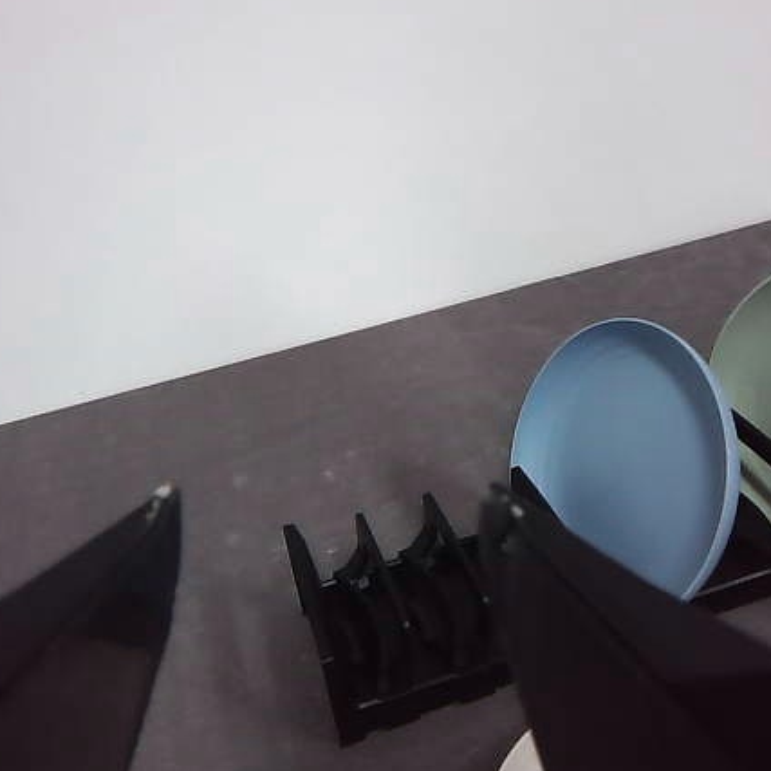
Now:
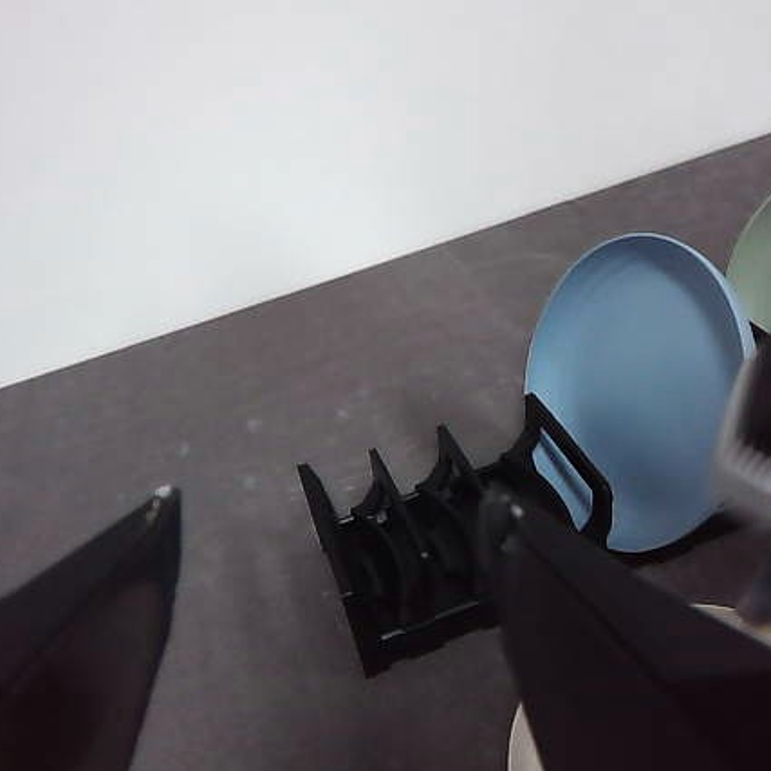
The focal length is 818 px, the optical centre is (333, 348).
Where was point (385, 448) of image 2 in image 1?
[370, 512]
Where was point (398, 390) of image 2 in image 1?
[385, 454]
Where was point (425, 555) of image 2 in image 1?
[406, 624]
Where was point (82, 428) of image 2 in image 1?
[67, 474]
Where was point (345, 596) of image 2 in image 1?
[325, 661]
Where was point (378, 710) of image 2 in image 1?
out of view
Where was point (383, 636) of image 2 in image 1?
[360, 705]
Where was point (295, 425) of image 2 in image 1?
[281, 483]
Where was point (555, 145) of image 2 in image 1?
[548, 223]
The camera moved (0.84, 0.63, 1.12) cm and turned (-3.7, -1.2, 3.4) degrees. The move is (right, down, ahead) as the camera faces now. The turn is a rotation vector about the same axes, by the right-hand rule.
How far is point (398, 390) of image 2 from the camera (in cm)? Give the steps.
Match in image 1: (385, 454)
Lens distortion: small
Without the rotation = (385, 454) rotated by (3.7, 1.2, -3.4) degrees = (406, 397)
Shift in x = 406 - 398 = 8 px, too small to triangulate
Estimated depth ≈ 72.6 cm
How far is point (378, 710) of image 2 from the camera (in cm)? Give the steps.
Match in image 1: out of view, so can't triangulate
Estimated depth ≈ 49.4 cm
